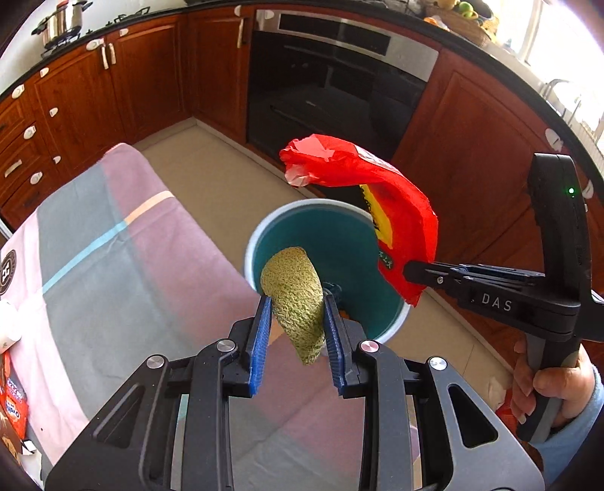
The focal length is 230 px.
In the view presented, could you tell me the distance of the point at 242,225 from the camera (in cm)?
84.3

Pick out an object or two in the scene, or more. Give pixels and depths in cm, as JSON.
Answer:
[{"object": "tabletop", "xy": [113, 264], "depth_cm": 19.3}, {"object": "green peel", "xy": [296, 287], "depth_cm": 11.9}]

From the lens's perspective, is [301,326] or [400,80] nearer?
[301,326]

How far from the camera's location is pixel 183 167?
0.973 meters

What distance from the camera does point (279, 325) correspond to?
0.190m

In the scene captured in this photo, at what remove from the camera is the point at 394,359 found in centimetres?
6.6

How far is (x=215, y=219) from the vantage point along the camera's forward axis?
2.759 feet

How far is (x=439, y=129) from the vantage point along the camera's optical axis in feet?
1.335

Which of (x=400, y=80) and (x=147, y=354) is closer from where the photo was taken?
(x=147, y=354)

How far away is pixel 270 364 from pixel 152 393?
13.7cm

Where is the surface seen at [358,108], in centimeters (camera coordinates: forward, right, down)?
(52.0, 16.7, -36.0)

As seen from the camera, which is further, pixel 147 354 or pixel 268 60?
pixel 268 60

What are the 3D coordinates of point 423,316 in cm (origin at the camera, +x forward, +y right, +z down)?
(73.0, 47.1, 26.2)

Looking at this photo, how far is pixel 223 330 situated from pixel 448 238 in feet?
2.065

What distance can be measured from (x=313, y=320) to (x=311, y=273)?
26 millimetres

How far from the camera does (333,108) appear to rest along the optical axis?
573 millimetres

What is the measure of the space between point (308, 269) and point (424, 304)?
32.28 inches

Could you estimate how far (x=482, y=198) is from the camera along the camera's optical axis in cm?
42.1
